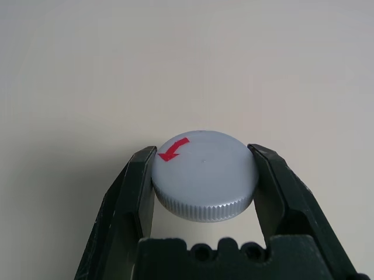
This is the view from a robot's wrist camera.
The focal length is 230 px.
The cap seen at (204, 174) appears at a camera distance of 10.2 centimeters.
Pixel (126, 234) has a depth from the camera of 7.7 centimeters.
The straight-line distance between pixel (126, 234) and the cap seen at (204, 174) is 4.1 centimeters.
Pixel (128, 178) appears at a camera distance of 9.1 centimeters.
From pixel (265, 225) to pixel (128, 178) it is 5.9 centimeters.
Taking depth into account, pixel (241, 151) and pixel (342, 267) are 6.1 centimeters apart.
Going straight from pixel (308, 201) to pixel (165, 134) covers 14.8 centimeters.
